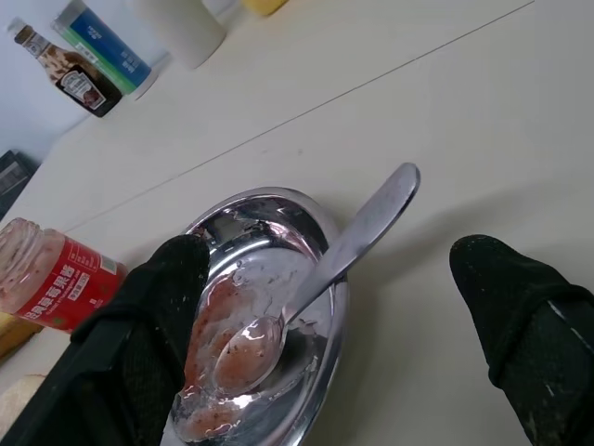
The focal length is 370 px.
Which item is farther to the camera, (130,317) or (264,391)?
(264,391)

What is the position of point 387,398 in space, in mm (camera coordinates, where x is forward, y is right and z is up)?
(124, 32, -60)

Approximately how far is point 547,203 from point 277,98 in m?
0.230

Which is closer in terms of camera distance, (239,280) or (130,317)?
(130,317)

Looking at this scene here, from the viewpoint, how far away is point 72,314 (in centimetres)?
25.0

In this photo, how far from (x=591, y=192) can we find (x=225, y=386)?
165 mm

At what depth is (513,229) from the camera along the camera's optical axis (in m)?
0.134

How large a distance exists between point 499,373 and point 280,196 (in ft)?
0.407

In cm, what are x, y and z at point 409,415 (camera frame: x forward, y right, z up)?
(11.5, 3.7, -6.1)

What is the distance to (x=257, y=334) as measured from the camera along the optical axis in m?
0.166

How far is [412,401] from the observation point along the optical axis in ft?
0.385

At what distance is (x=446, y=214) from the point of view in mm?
153

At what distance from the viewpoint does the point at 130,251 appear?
31.8cm

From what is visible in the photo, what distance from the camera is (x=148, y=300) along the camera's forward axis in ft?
0.223

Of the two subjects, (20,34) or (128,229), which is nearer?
(128,229)

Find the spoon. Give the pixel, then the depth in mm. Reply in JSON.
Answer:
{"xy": [363, 223], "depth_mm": 117}

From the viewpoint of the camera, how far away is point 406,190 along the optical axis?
10.8 centimetres

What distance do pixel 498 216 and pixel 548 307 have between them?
0.284 feet
